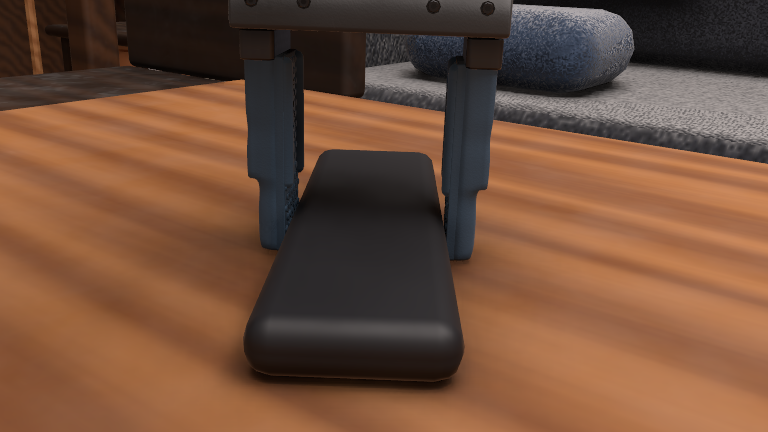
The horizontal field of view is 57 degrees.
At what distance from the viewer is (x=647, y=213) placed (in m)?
0.339

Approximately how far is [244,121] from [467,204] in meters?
0.283

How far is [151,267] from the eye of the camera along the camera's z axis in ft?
0.854

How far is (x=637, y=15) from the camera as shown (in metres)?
1.771

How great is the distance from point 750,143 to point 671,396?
94.9cm

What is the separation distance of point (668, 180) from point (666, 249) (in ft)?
0.376

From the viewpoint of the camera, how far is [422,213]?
0.892 ft

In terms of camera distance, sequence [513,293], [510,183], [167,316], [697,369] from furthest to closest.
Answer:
[510,183] > [513,293] > [167,316] > [697,369]

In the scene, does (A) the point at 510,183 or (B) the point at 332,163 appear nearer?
(B) the point at 332,163

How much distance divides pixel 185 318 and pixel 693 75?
1692 mm

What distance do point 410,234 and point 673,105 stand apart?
1.152m

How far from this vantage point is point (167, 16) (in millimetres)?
929

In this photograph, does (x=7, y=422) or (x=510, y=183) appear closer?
(x=7, y=422)

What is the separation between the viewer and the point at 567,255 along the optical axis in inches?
11.20

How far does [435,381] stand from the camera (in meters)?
0.194

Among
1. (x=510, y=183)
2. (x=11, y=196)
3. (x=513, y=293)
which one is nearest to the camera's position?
(x=513, y=293)

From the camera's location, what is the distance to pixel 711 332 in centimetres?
22.6

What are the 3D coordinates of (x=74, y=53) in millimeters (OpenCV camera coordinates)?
(-510, -268, 1174)

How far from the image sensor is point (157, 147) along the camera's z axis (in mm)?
430

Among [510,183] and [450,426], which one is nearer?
[450,426]

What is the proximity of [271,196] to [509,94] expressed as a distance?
1.109m

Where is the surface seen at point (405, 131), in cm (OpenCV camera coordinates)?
(1.5, -5.9, 49.5)

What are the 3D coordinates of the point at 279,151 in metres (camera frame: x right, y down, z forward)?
(-0.039, -0.024, 0.265)
